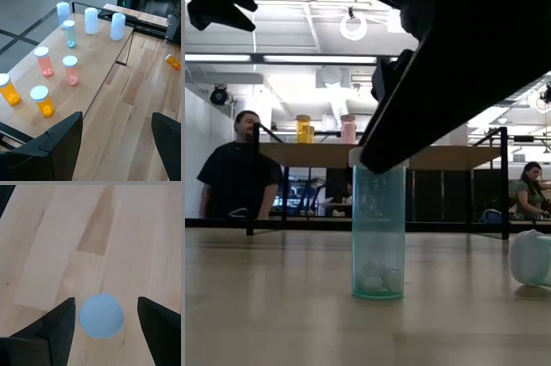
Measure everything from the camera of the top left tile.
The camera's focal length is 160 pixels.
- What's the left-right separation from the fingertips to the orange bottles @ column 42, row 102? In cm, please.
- left: 10.8 centimetres
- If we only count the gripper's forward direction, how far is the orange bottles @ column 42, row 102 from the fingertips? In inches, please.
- 5.3 inches
